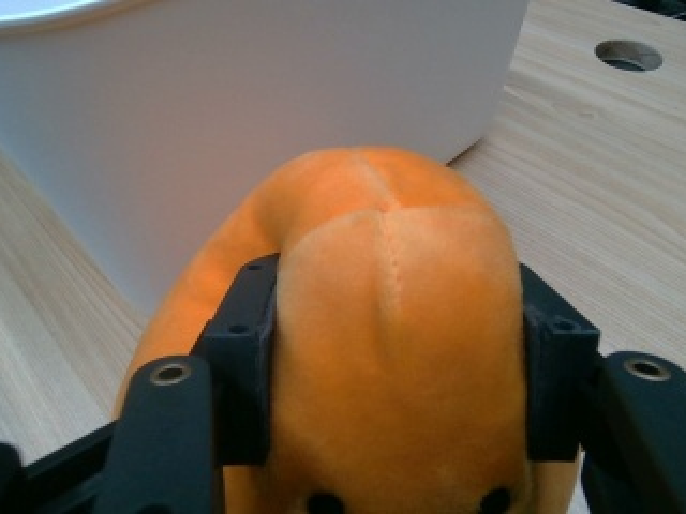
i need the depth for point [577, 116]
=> Somewhere near 31.3 cm.
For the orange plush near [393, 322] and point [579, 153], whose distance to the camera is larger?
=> Point [579, 153] lies farther out.
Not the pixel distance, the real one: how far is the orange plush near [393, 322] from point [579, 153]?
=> Roughly 27.0 cm in a straight line.
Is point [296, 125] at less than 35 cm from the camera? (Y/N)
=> Y.
